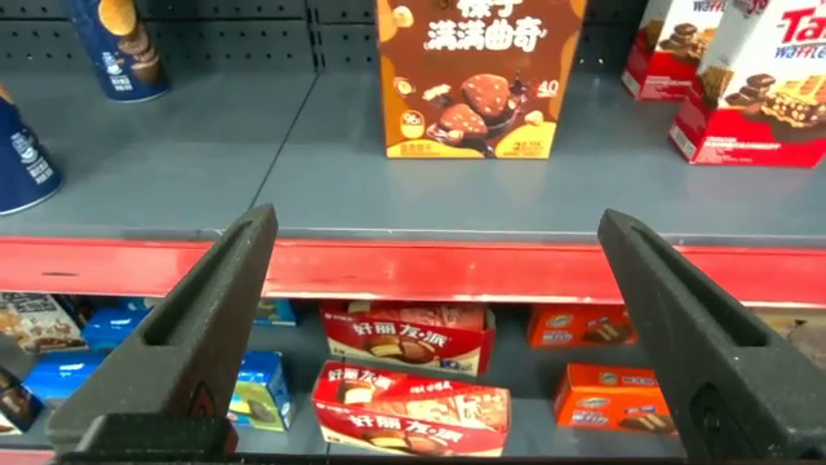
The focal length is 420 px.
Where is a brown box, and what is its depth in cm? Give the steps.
Position in the image: (478, 56)
Edges: (382, 79), (567, 79)
Apparent span = 567 - 382 = 185 px
Real span ≈ 13.6 cm
Depth = focal length × real span / apparent span = 420 × 13.6 / 185 = 30.9 cm
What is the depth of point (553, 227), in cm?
28.9
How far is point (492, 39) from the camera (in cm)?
29.0
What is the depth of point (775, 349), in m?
0.08
